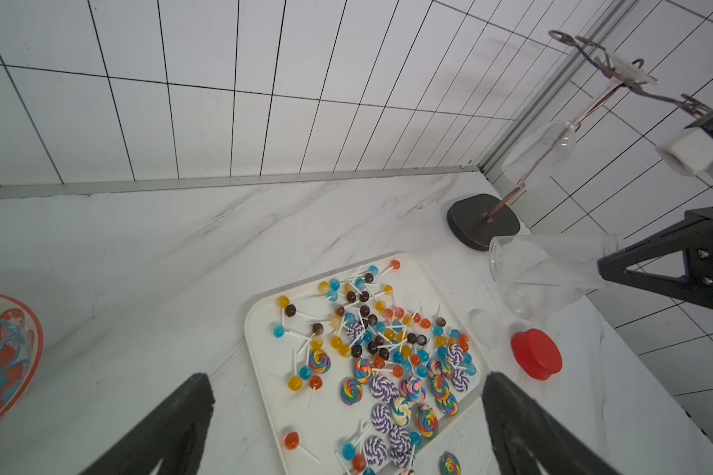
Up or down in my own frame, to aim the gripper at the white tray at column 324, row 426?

Down.

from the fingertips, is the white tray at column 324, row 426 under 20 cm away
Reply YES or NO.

NO.

